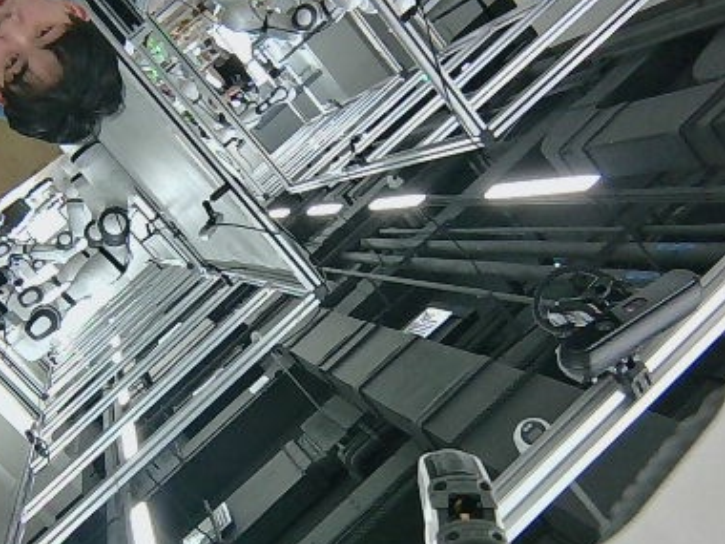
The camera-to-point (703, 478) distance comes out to 3 inches.
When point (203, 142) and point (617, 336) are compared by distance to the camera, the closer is point (617, 336).
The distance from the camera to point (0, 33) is 51 inches.
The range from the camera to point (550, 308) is 27 inches.
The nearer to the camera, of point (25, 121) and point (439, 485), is point (439, 485).
